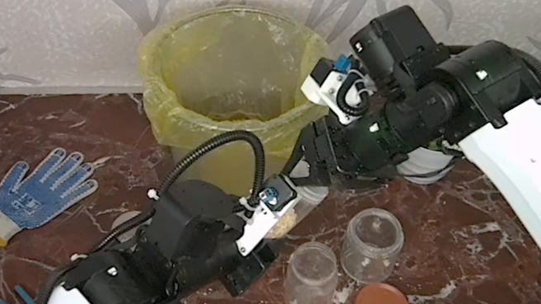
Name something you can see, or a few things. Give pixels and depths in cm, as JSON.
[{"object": "red-lidded oatmeal jar", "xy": [310, 279], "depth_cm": 84.2}, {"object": "brown-lidded oatmeal jar", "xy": [370, 249], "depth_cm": 89.1}, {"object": "blue dotted white work glove", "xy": [22, 203], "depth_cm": 105.9}]
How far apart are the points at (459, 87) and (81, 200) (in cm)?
74.5
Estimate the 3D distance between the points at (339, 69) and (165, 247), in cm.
28.1
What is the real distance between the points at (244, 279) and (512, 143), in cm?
31.9
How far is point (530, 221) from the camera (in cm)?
49.5
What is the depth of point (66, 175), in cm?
109.7
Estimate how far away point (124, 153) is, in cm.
113.8
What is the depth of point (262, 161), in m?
0.610
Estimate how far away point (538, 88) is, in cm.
49.8
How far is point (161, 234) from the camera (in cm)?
55.8
